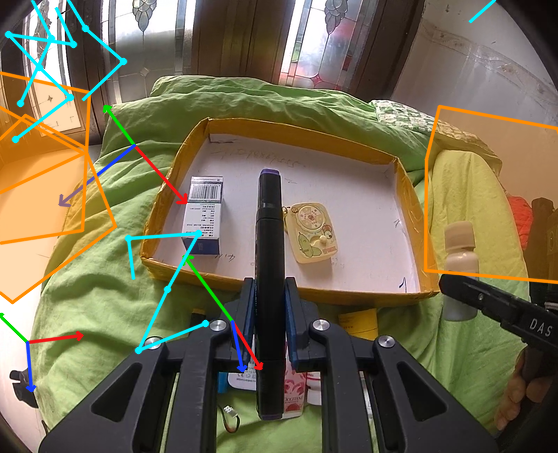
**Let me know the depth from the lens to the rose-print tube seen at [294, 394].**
144 mm, roughly.

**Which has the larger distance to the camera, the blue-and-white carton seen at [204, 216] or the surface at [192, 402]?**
The blue-and-white carton seen at [204, 216] is the farther one.

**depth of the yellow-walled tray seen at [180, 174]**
The yellow-walled tray seen at [180, 174] sits about 228 mm away.

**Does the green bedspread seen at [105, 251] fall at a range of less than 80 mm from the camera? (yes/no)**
No

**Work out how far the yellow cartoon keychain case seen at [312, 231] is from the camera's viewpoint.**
216 mm.

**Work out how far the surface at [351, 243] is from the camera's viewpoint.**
That's 242 mm.

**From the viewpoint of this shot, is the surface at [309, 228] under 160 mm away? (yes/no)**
No

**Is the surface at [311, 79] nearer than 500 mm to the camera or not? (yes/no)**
No

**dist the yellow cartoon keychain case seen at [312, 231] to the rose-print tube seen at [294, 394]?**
Roughly 159 mm.

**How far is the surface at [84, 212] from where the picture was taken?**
184 mm from the camera.

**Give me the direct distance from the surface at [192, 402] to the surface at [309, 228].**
My estimate is 192 mm.

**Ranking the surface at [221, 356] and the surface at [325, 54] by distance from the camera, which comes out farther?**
I'd go with the surface at [325, 54].

